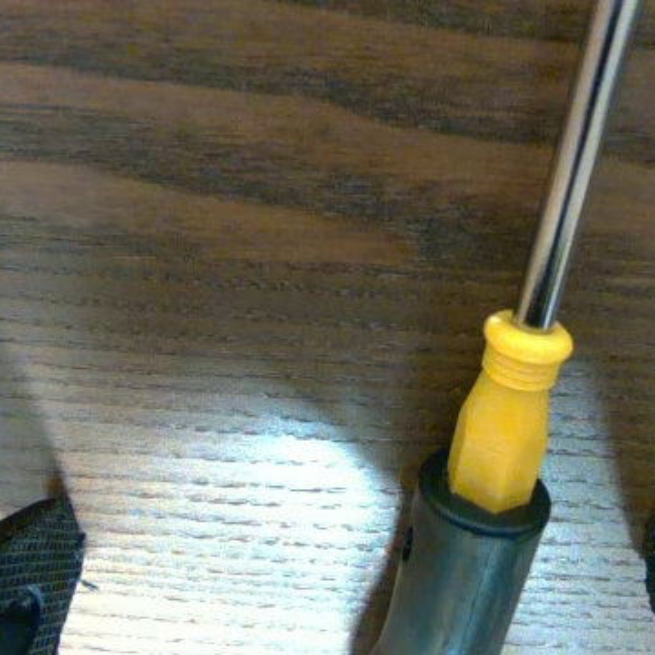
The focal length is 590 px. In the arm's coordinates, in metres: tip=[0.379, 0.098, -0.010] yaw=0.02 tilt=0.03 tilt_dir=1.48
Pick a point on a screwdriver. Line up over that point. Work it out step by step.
Screwdriver: pixel (479, 515)
Spot straight below the gripper: (359, 531)
Offset right in the image ≈ 0.015 m
Offset up in the image ≈ 0.019 m
Image right, in the arm's axes = (cos(yaw), sin(yaw)) = (cos(0.02), sin(0.02)) = (1.000, 0.020)
Image up, in the arm's axes = (-sin(yaw), cos(yaw)) = (-0.020, 1.000)
Move = offset right · image right + offset up · image up = 0.015 · (1.000, 0.020) + 0.019 · (-0.020, 1.000) = (0.015, 0.019) m
Goal = tip + move = (0.379, 0.098) + (0.015, 0.019) = (0.394, 0.117) m
Length of the move = √(0.015² + 0.019²) = 0.024 m
Lined up to begin with (within 0.02 m)? 0.024 ≥ 0.02, so no
